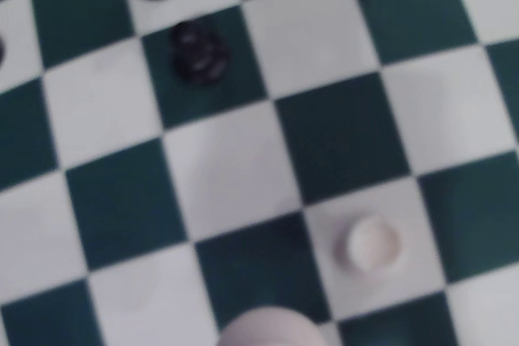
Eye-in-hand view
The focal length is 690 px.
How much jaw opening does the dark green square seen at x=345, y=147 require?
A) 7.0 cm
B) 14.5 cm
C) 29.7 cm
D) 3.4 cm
D) 3.4 cm
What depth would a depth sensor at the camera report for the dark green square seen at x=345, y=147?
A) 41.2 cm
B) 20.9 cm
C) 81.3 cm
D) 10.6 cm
B) 20.9 cm
